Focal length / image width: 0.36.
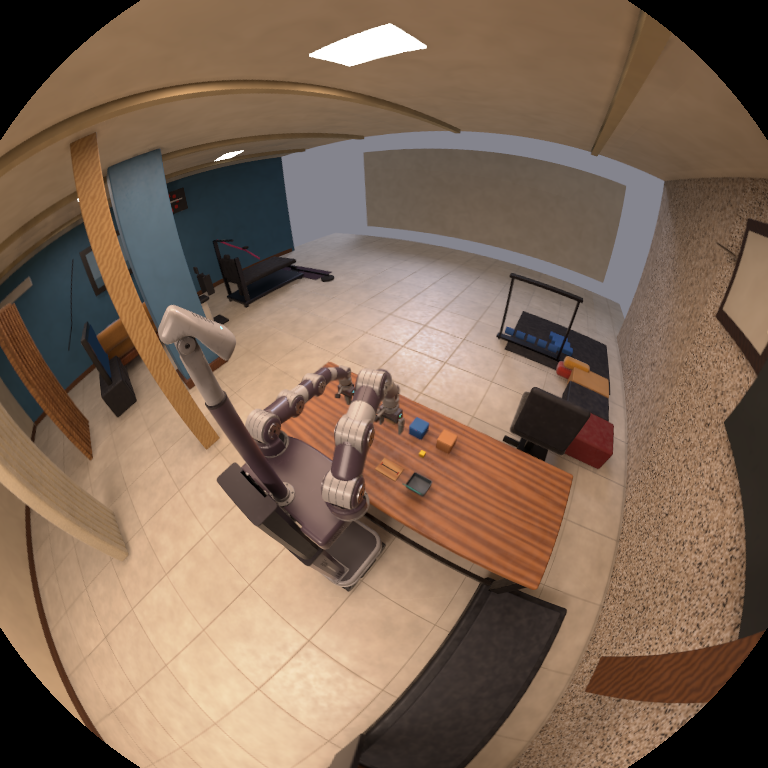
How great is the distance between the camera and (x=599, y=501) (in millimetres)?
1771

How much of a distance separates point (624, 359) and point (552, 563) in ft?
10.88

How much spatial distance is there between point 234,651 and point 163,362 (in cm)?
226.2

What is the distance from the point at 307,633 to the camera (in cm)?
124.2

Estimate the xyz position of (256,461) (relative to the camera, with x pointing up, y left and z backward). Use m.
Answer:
(-0.196, 0.323, -0.624)

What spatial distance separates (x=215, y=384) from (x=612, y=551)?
2.81m

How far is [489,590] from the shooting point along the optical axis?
1287 millimetres

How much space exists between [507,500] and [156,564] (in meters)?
2.79

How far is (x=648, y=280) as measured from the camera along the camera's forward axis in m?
2.48

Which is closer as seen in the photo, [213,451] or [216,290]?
[213,451]

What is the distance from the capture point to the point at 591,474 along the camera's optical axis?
1.98 m

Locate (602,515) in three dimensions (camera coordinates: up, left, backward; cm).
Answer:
(-115.7, -192.2, -167.0)

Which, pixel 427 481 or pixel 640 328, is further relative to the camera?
pixel 640 328

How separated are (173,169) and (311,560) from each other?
5562 mm

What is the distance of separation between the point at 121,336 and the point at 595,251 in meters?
10.86

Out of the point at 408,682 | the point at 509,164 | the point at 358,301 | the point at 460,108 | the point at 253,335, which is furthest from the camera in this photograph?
the point at 509,164

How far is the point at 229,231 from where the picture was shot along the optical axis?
5.34 meters

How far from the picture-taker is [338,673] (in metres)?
1.03

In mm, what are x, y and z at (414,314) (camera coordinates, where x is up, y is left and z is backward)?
(1055, -463, -4052)

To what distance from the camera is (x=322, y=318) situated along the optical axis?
406.6cm

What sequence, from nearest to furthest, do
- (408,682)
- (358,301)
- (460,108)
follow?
(408,682)
(460,108)
(358,301)

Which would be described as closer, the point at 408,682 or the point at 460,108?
the point at 408,682

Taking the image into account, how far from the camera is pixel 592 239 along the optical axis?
17.198 feet
